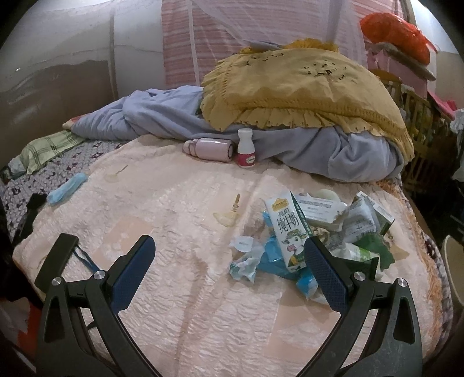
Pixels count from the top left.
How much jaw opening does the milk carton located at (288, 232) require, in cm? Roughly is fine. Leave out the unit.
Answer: 5
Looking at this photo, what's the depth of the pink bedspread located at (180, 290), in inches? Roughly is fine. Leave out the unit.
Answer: 9
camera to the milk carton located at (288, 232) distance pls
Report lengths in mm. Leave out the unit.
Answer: 234
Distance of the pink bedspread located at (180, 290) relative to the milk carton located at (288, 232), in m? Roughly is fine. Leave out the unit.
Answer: 0.18
